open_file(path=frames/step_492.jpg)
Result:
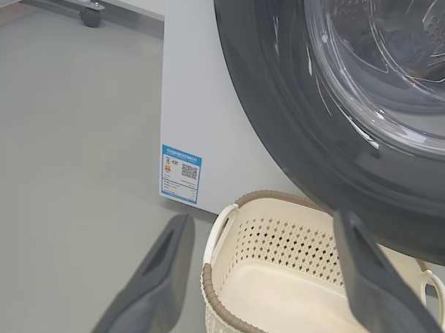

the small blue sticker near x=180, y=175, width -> 2.4 inches
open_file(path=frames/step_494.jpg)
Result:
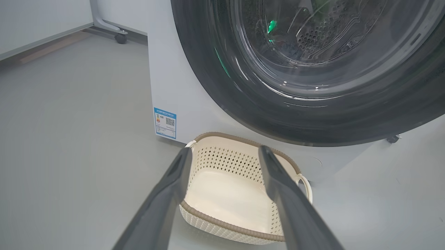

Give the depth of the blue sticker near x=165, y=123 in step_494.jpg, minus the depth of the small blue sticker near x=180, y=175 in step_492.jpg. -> -2.9 inches
